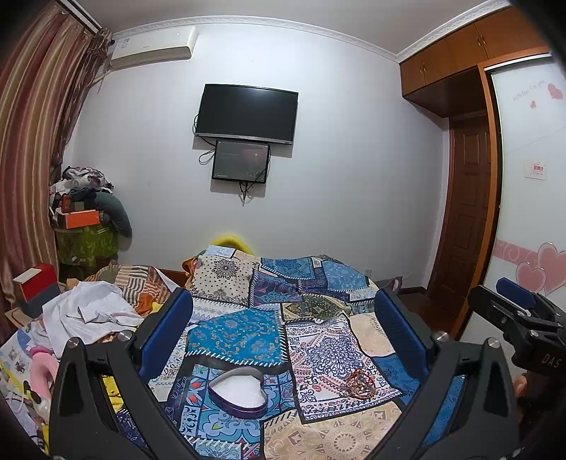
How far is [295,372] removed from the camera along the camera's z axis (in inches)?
13.57

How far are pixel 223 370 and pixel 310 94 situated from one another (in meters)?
1.84

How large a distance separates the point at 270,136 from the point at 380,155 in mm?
980

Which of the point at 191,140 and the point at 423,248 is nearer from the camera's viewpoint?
the point at 191,140

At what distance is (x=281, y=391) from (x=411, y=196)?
6.844 ft

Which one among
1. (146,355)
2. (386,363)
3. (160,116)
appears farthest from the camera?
(160,116)

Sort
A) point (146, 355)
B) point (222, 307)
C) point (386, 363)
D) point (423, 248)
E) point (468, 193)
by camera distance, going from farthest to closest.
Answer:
point (423, 248)
point (468, 193)
point (222, 307)
point (386, 363)
point (146, 355)

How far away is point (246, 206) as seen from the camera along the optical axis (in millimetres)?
1628

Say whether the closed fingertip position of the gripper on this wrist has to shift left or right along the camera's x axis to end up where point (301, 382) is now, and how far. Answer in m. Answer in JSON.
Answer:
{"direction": "right", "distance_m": 0.031}

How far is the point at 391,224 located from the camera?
1868 millimetres

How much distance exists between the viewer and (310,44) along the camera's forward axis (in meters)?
1.42

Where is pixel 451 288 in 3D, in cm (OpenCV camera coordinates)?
(166.0, 59.2, 161.2)

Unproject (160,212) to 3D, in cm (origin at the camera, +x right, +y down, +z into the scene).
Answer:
(-96.9, -13.0, 151.6)

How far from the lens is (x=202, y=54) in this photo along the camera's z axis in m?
1.30

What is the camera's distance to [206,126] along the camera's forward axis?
4.569ft

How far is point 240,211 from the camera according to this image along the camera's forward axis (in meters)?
1.63

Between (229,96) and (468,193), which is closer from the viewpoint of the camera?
(229,96)

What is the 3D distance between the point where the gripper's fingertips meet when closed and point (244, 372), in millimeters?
305

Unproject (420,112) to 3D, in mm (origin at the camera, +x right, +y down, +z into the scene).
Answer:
(1444, -1225, 1712)

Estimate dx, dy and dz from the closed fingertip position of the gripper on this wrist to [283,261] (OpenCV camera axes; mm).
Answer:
(-1, 129, 952)

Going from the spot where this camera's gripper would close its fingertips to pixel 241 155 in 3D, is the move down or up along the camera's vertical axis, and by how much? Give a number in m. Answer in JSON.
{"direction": "up", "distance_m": 0.556}

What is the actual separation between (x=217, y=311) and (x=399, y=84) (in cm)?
242.9

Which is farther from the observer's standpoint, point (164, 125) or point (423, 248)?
point (423, 248)

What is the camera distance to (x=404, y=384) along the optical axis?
266 mm

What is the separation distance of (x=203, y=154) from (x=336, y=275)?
1265 mm

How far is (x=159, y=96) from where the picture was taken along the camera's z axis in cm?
132.7

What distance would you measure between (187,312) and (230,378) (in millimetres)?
304
